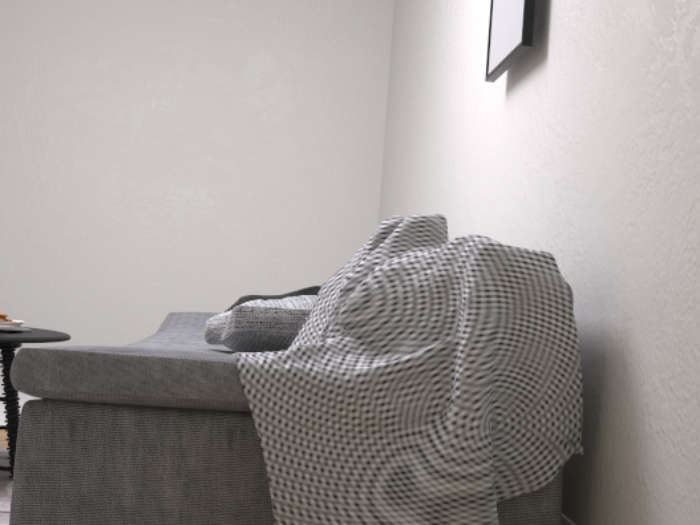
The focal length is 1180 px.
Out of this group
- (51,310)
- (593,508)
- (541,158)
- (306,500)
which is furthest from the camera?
(51,310)

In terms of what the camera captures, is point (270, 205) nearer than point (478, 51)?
No

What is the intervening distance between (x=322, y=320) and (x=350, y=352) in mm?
377

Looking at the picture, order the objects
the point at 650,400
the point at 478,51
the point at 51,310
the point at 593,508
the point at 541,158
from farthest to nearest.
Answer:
the point at 51,310, the point at 478,51, the point at 541,158, the point at 593,508, the point at 650,400

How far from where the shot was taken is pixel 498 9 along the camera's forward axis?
142 inches

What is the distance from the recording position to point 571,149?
280cm

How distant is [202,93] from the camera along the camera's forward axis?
27.9 feet

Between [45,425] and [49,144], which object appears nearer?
[45,425]

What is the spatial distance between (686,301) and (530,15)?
144cm

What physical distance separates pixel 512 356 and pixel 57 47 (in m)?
6.82

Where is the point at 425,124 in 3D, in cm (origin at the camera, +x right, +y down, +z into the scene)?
(39, -70, 596)

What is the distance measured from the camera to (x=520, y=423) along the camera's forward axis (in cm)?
232

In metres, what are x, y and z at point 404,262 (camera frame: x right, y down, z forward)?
(0.11, 0.00, 2.44)

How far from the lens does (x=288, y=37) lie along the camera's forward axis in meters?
8.56

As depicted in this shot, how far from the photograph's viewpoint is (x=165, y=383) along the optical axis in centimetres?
225

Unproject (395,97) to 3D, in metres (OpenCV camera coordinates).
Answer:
(0.31, -1.11, 7.91)

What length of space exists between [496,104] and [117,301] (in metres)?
5.08

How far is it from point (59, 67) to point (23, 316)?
70.6 inches

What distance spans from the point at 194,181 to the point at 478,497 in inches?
258

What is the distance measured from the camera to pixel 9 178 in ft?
27.6

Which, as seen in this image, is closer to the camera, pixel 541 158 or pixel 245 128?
pixel 541 158

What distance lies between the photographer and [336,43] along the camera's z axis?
8.58 metres

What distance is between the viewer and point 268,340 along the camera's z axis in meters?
3.07
